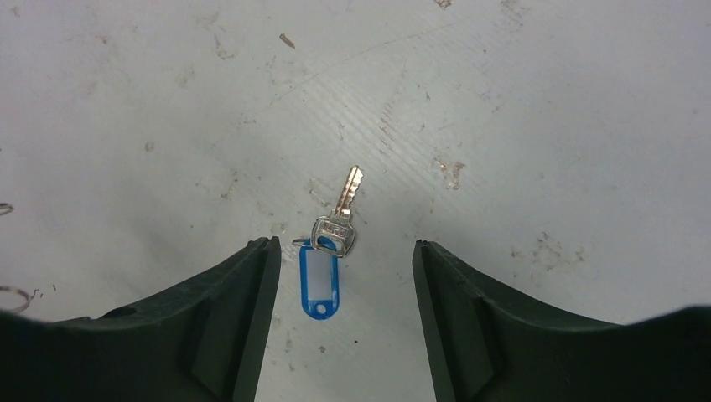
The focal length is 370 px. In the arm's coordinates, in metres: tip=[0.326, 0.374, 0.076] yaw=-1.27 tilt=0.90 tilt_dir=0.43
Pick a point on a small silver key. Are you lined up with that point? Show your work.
Small silver key: at (332, 226)
Spot straight below the gripper: (363, 234)
Offset right in the picture: about -0.019 m
Offset up in the picture: about 0.004 m
Picture right, in the arm's axes = (cos(yaw), sin(yaw)) = (cos(-1.27), sin(-1.27)) = (0.296, -0.955)
Picture up, in the arm's axes = (-sin(yaw), cos(yaw)) = (0.955, 0.296)
Move = offset right * picture right + offset up * picture up = -0.019 * (0.296, -0.955) + 0.004 * (0.955, 0.296) = (-0.002, 0.019) m
Goal = tip + move = (0.326, 0.374) + (-0.002, 0.019) = (0.324, 0.393) m
Length of the move = sqrt((-0.002)^2 + 0.019^2) = 0.019 m
Lined up (within 0.02 m)? 0.019 < 0.02, so yes
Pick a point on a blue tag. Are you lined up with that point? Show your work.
Blue tag: at (319, 297)
Spot straight below the gripper: (363, 234)
Offset right in the picture: about -0.025 m
Offset up in the picture: about -0.038 m
Picture right, in the arm's axes = (cos(yaw), sin(yaw)) = (cos(-1.27), sin(-1.27)) = (0.296, -0.955)
Picture up, in the arm's axes = (-sin(yaw), cos(yaw)) = (0.955, 0.296)
Move = offset right * picture right + offset up * picture up = -0.025 * (0.296, -0.955) + (-0.038) * (0.955, 0.296) = (-0.044, 0.013) m
Goal = tip + move = (0.326, 0.374) + (-0.044, 0.013) = (0.282, 0.387) m
Length of the move = sqrt((-0.044)^2 + 0.013^2) = 0.046 m
Lined up (within 0.02 m)? 0.046 >= 0.02, so no
